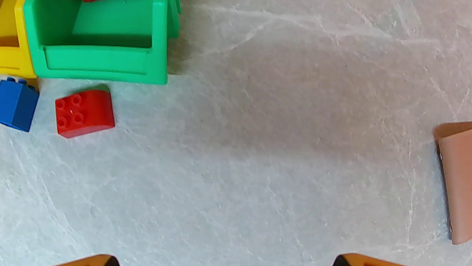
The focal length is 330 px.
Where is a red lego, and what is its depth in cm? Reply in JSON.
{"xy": [85, 112], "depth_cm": 25.1}
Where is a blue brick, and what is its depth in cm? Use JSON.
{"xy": [16, 99], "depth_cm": 24.2}
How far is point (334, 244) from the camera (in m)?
0.233
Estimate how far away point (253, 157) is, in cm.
25.6
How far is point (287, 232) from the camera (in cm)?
23.7
